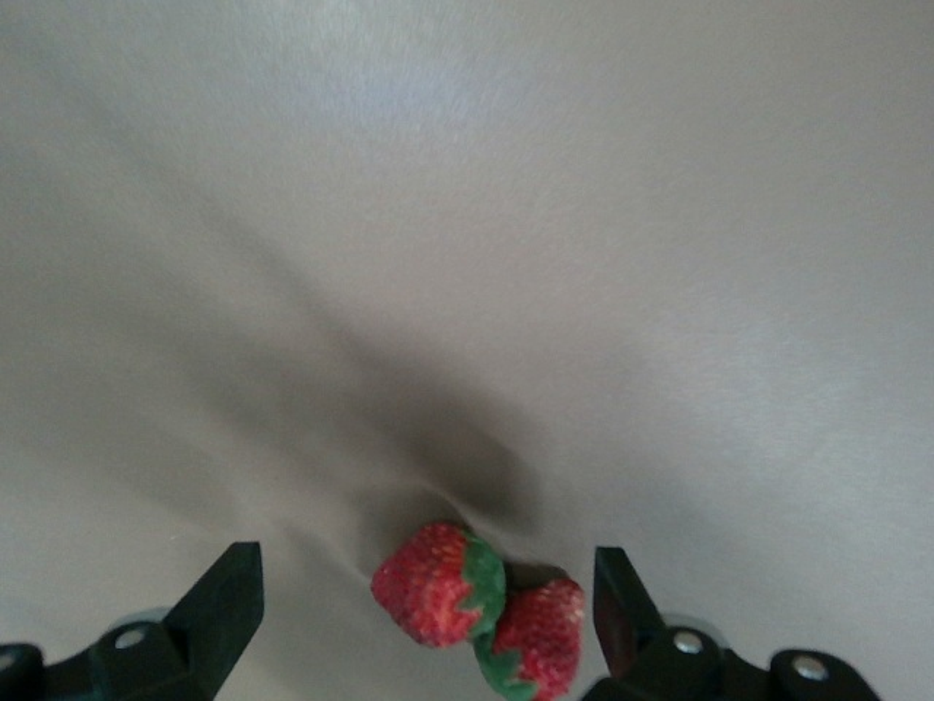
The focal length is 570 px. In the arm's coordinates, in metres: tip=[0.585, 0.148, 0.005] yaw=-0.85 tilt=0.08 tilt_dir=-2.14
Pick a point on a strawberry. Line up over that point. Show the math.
Strawberry: at (440, 584)
Going straight down, the gripper lands at: (433, 558)
Error right in the image ≈ 0.002 m
Error up in the image ≈ 0.002 m
Image right, in the arm's axes = (cos(yaw), sin(yaw)) = (cos(-0.85), sin(-0.85)) = (0.660, -0.751)
Image up, in the arm's axes = (-sin(yaw), cos(yaw)) = (0.751, 0.660)
Move = error right × image right + error up × image up = 0.002 × (0.660, -0.751) + 0.002 × (0.751, 0.660) = (0.003, 0.000) m
Goal = tip + move = (0.585, 0.148) + (0.003, 0.000) = (0.588, 0.148) m
Length of the move = √(0.003² + 0.000²) = 0.003 m
Lined up to begin with (within 0.02 m)? 0.003 < 0.02, so yes
